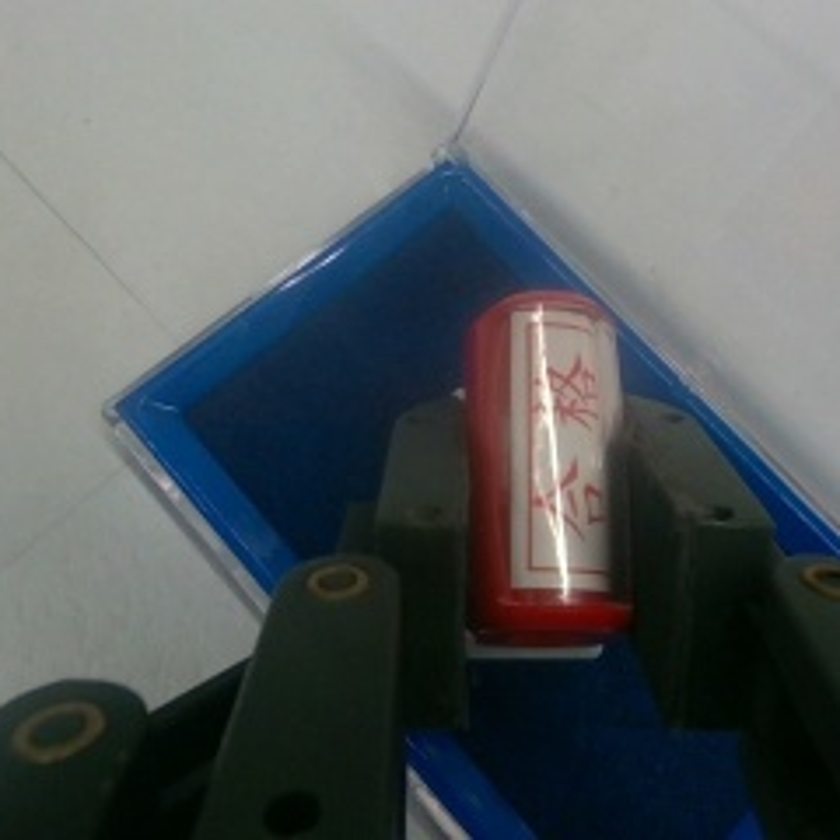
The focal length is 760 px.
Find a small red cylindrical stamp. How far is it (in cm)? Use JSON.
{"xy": [547, 568], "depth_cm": 8.8}
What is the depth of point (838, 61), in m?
0.19
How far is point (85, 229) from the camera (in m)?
0.16
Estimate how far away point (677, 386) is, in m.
0.15
